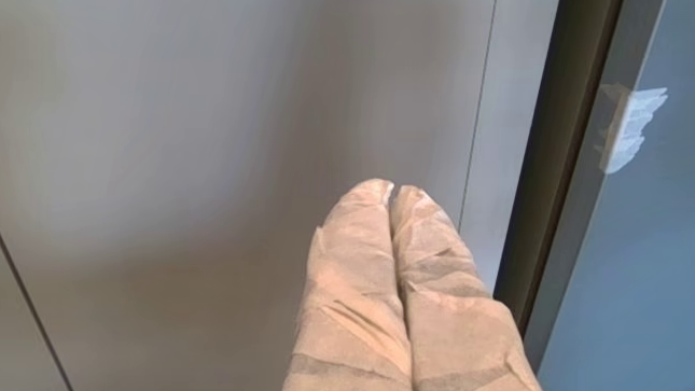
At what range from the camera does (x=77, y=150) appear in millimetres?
594

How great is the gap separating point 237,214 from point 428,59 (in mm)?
235

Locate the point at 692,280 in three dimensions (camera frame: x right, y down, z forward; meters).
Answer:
(0.447, 0.111, 0.930)

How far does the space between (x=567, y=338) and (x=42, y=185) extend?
661 mm

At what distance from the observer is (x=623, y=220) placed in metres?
0.781

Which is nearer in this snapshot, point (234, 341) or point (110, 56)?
point (110, 56)

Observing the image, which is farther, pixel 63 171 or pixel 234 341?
pixel 234 341

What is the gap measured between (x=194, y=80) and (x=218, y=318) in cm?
30.6

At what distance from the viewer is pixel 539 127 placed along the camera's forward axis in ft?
2.710

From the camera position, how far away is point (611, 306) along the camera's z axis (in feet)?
2.958

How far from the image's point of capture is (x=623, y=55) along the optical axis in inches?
26.07

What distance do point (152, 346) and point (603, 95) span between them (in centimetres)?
54.2

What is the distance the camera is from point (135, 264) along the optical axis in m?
0.697

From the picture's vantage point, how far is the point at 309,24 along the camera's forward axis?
23.49 inches

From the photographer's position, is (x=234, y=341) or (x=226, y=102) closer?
(x=226, y=102)

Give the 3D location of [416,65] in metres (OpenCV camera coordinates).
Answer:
(0.061, -0.119, 0.663)

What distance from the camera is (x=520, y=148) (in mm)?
783

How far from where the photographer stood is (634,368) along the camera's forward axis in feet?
3.450

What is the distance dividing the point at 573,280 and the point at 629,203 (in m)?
0.116

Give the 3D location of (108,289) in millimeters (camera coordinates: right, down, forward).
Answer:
(-244, 95, 706)

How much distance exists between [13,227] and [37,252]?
3.7 centimetres
